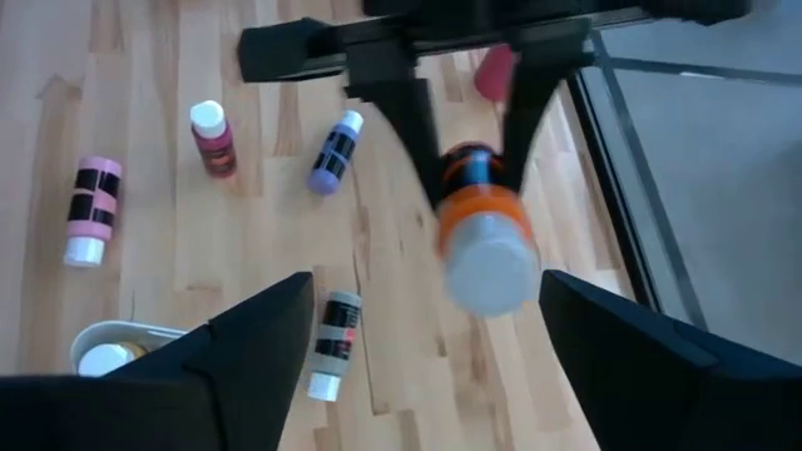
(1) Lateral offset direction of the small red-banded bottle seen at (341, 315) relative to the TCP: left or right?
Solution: Left.
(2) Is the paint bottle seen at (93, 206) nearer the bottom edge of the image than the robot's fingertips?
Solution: No.
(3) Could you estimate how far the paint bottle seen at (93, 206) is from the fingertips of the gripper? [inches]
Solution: 15.1 in.
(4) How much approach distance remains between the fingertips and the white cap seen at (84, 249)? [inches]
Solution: 8.9 in.
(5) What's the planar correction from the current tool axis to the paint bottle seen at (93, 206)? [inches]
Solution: 11.2 in to the left / 2.3 in down.
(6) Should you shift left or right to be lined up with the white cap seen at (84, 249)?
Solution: Left.
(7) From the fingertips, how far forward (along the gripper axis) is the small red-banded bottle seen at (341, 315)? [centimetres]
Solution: 23.8 cm.
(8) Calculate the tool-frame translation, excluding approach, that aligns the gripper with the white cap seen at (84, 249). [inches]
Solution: 11.3 in to the left / 3.6 in down.
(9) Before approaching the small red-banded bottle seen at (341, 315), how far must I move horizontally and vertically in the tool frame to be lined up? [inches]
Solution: 2.6 in to the left / 6.5 in down.
